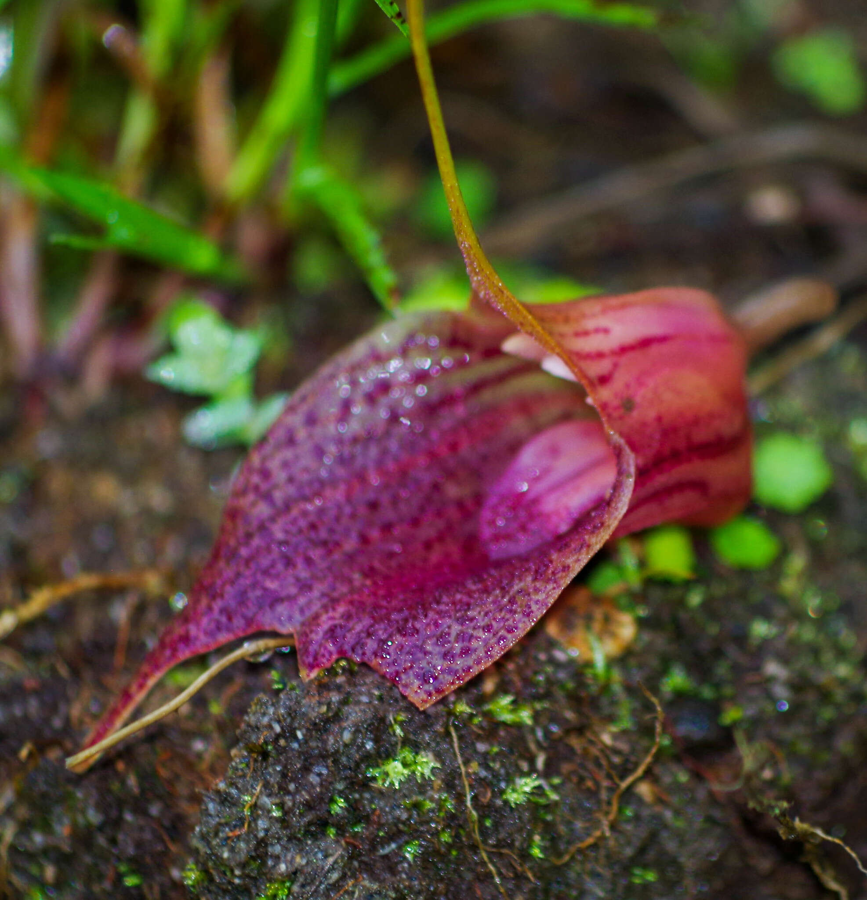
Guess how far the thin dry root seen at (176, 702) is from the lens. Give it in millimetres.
That's 77 mm.

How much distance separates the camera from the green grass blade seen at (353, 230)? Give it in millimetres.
Around 95 mm.

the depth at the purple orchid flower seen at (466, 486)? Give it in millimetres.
That's 84 mm.

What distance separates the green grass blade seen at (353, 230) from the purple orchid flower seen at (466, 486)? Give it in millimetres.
I get 24 mm.

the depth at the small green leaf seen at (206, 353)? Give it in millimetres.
It's roughly 96 mm from the lens.

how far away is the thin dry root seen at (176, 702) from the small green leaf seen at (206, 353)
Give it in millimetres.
Somewhere around 30 mm.

